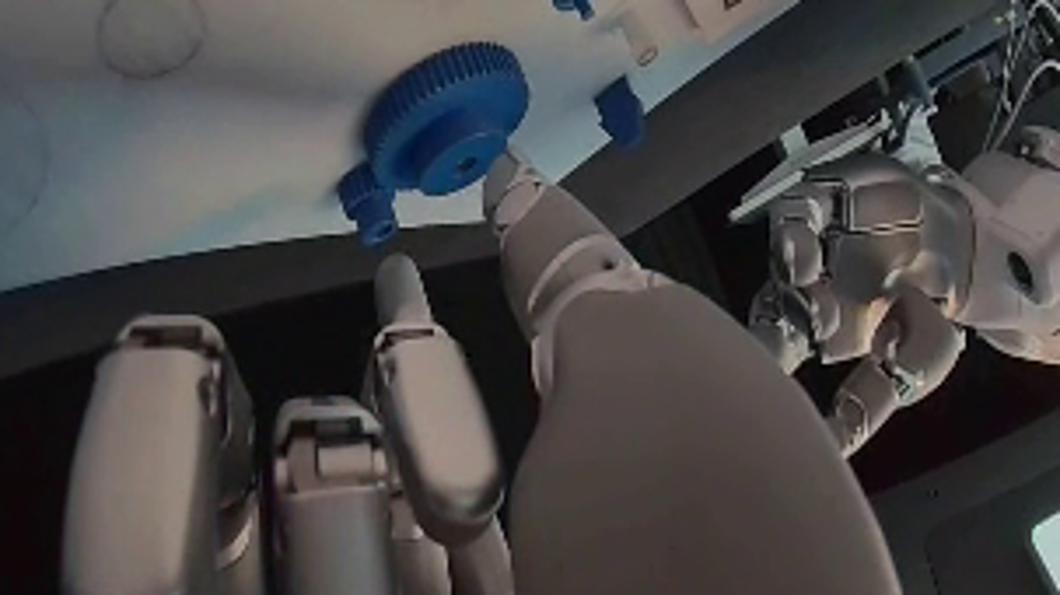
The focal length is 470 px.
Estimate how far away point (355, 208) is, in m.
0.168
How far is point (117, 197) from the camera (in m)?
0.098
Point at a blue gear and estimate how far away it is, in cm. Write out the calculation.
Location: (439, 124)
Edges: (426, 60), (467, 183)
Size in pixels = sqrt((467 - 426)**2 + (183 - 60)**2) = 130 px
Actual size ~ 4.2 cm
Depth = focal length * actual size / size in pixels = 470 * 4.2 / 130 = 15.2 cm
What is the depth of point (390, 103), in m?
0.134
